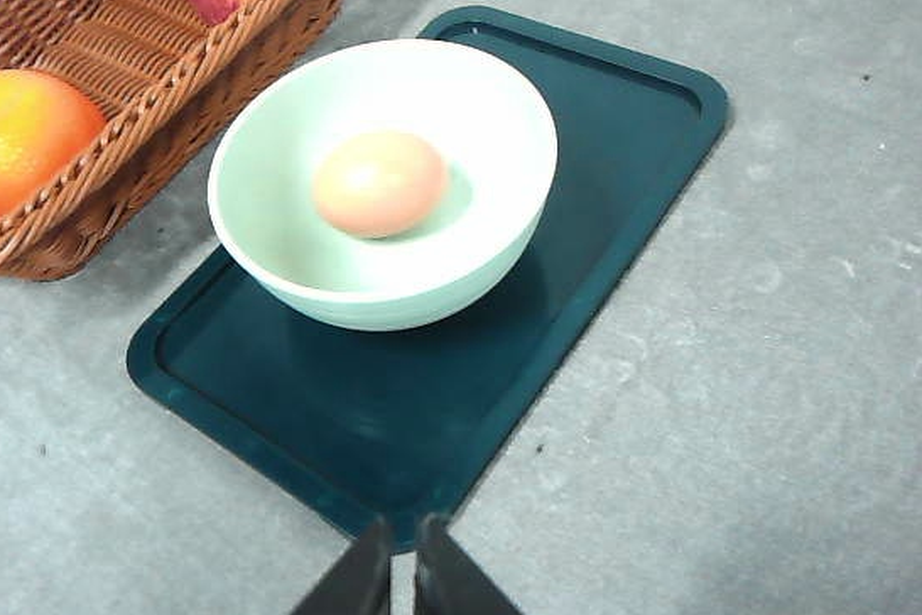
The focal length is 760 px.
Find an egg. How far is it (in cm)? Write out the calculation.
Pixel: (380, 181)
Edges: (335, 227), (423, 140)
Size in the image = √((423 - 335)² + (227 - 140)²) = 124 px
Real size ≈ 5.2 cm
Depth = focal length · real size / size in the image = 760 · 5.2 / 124 = 31.9 cm
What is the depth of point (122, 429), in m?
0.322
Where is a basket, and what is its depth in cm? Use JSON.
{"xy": [88, 21], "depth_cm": 45.7}
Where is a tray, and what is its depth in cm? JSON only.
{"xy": [374, 423], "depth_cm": 30.2}
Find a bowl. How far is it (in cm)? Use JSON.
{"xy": [448, 93], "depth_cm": 32.5}
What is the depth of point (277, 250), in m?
0.309
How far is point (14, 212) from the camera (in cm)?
30.5
